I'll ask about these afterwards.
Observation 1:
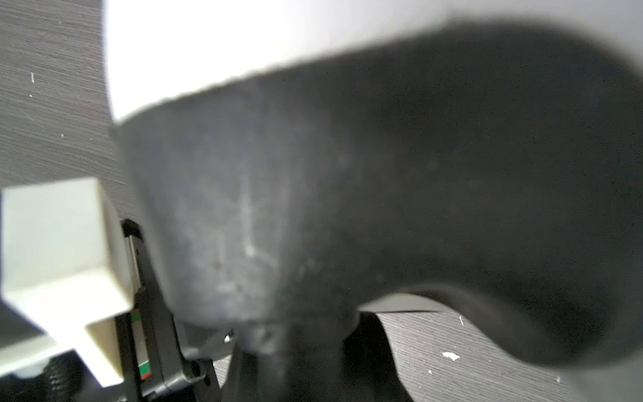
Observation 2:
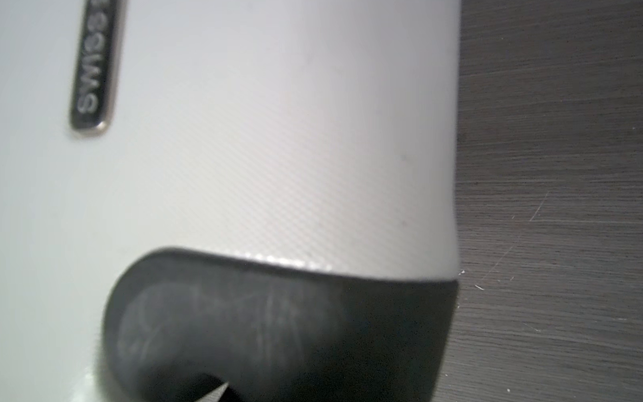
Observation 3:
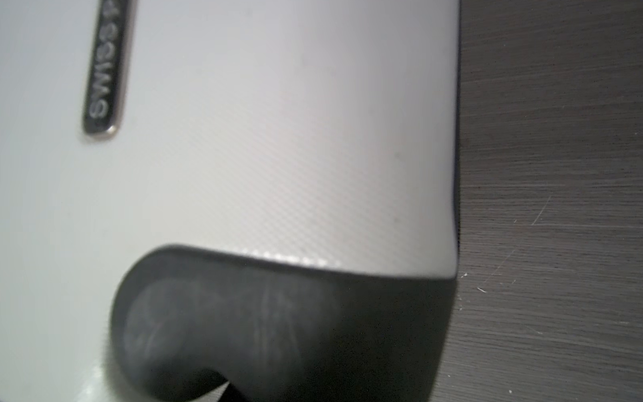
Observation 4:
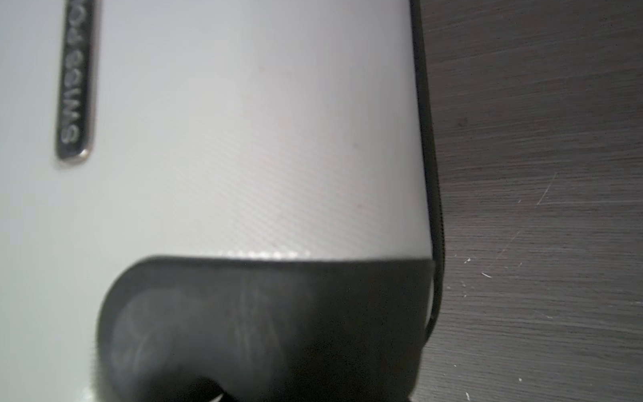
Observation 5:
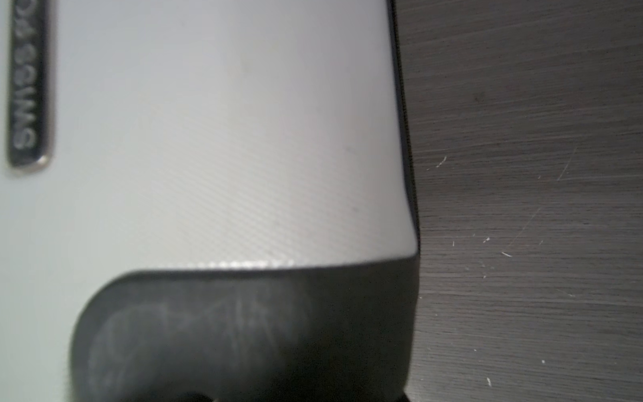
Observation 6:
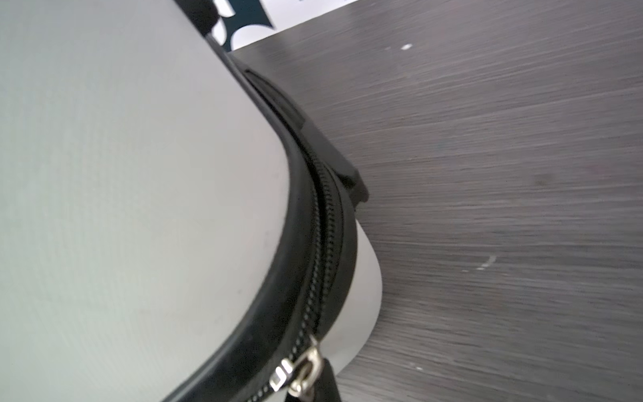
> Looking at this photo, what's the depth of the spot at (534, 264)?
~15 cm
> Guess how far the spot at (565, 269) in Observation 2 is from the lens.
~22 cm
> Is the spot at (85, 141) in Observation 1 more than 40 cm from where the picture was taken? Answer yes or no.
No
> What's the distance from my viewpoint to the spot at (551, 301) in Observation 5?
~21 cm
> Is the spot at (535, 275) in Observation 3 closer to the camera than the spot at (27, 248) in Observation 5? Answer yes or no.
No
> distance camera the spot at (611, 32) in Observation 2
~24 cm
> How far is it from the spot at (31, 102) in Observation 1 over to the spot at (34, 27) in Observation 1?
~7 cm
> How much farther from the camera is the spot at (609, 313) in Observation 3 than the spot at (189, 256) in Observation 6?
15 cm
